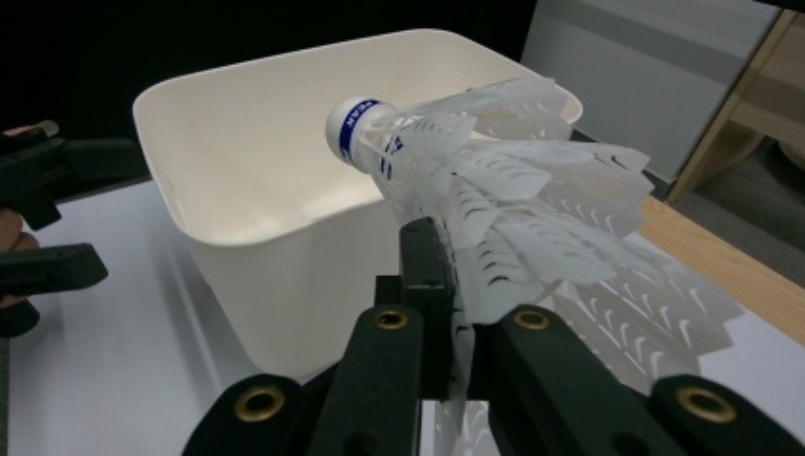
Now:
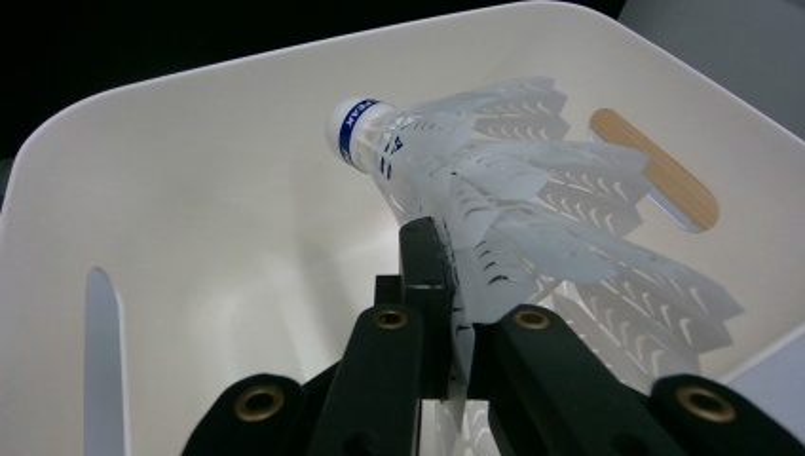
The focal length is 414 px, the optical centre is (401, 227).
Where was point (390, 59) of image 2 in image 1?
[334, 64]
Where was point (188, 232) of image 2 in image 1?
[209, 180]
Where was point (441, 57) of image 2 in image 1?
[365, 63]
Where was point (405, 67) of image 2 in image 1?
[344, 69]
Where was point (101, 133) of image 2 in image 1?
[168, 103]
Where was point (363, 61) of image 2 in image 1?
[318, 64]
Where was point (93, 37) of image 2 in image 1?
[64, 98]
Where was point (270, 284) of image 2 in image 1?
[261, 229]
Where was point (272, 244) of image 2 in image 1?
[261, 198]
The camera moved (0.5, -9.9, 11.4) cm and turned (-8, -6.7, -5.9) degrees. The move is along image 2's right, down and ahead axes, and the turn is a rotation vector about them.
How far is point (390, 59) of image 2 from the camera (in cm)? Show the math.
In image 1: (334, 64)
Lens distortion: small
Without the rotation = (334, 64) rotated by (8, 6.7, 5.9) degrees = (401, -9)
Shift in y = -9 - 59 = -68 px
Pixels from centre = -9 - 227 = -236 px
Depth = (focal length * move down - pixels from centre * move ahead) / shift = (414 * (-9.9) - (-236) * 11.4) / (-68) = (-4098.6 - (-2690.4)) / (-68) = -1408.2 / (-68) = 20.7 cm
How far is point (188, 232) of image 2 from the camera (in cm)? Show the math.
In image 1: (209, 180)
Lens distortion: small
Without the rotation = (209, 180) rotated by (8, 6.7, 5.9) degrees = (269, 107)
Shift in y = 107 - 232 = -125 px
Pixels from centre = 107 - 227 = -120 px
Depth = (focal length * move down - pixels from centre * move ahead) / shift = (414 * (-9.9) - (-120) * 11.4) / (-125) = (-4098.6 - (-1368)) / (-125) = -2730.6 / (-125) = 21.8 cm
